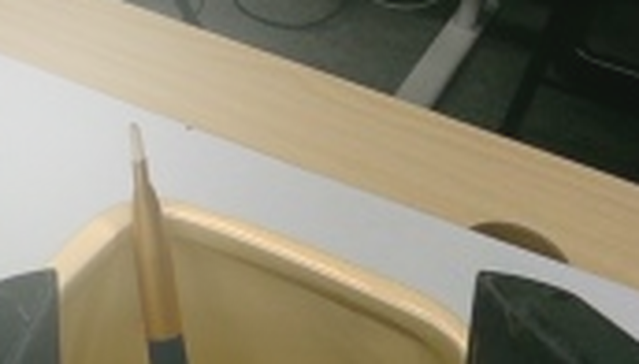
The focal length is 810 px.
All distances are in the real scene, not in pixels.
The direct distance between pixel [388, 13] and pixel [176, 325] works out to 166.2 centimeters.
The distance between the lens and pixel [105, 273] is 15.6 centimeters.
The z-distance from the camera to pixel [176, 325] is 15.6 centimeters.
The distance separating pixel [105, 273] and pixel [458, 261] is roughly 19.1 centimeters.
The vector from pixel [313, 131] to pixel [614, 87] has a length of 64.7 centimeters.
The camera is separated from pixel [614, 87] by 95.9 centimeters.
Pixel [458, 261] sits 32.1 centimeters from the camera.
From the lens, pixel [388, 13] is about 176.8 centimeters away.
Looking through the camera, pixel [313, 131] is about 40.3 centimeters away.
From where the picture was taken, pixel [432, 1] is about 182.5 centimeters away.
